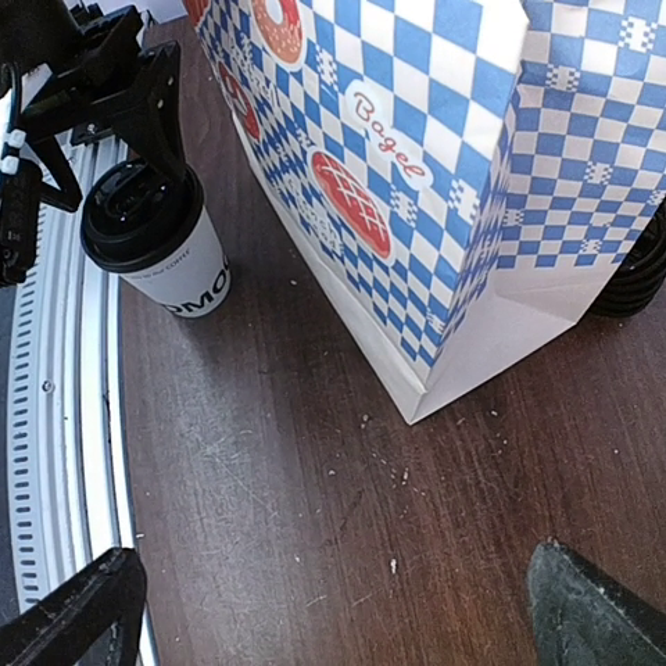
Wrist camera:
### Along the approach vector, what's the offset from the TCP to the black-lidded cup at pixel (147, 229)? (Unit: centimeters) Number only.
20.1

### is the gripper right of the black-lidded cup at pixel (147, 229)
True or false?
True.

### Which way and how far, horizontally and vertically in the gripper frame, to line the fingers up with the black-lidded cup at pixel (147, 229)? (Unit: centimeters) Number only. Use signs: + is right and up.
(-11.0, 3.7)

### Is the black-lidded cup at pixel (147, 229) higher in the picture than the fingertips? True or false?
True.

